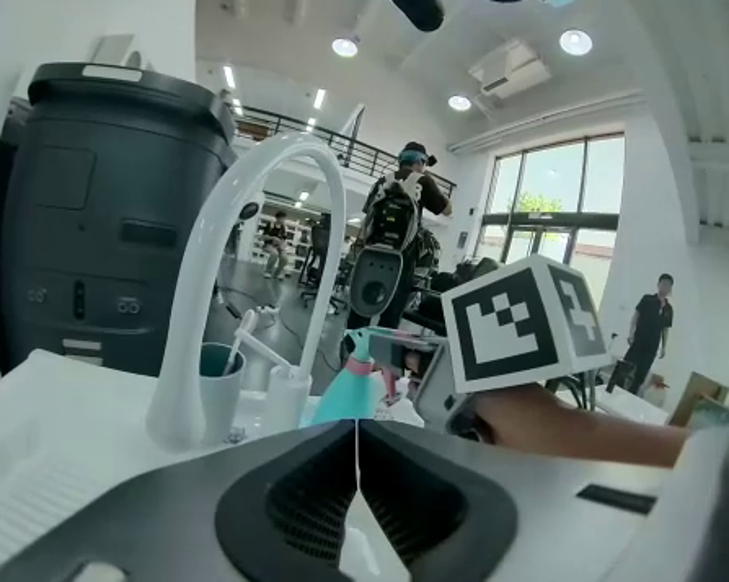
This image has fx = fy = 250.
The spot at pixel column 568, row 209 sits 3.83m from the camera.
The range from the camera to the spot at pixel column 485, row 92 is 3.68m.
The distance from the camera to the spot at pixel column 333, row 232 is 0.25m.
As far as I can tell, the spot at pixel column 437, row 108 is 5.22m from the camera.
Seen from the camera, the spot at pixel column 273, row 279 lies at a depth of 3.84m.
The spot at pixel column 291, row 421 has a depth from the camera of 0.29m.
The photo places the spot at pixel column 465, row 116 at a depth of 5.39m.
